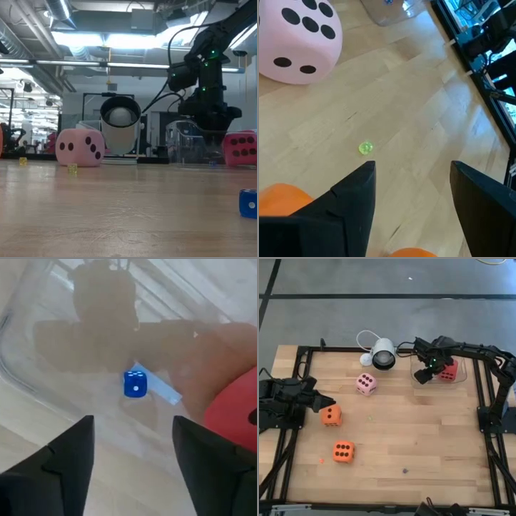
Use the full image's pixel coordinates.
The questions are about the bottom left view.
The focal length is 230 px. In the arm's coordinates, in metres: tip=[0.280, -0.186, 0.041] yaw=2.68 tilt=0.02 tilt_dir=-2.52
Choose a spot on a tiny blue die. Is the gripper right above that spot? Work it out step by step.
Tiny blue die: at (135, 384)
Spot straight below the gripper: (128, 391)
Offset right in the image: about 0.004 m
Offset up in the image: about 0.005 m
Image right, in the arm's axes = (cos(yaw), sin(yaw)) = (cos(2.68), sin(2.68)) = (-0.895, 0.445)
Image up, in the arm's axes = (-sin(yaw), cos(yaw)) = (-0.445, -0.895)
Move = offset right * image right + offset up * image up = 0.004 * (-0.895, 0.445) + 0.005 * (-0.445, -0.895) = (-0.006, -0.003) m
Goal = tip + move = (0.280, -0.186) + (-0.006, -0.003) = (0.274, -0.189) m
Distance to move = sqrt((-0.006)^2 + (-0.003)^2) = 0.007 m
Lined up (within 0.02 m)? 0.007 < 0.02, so yes
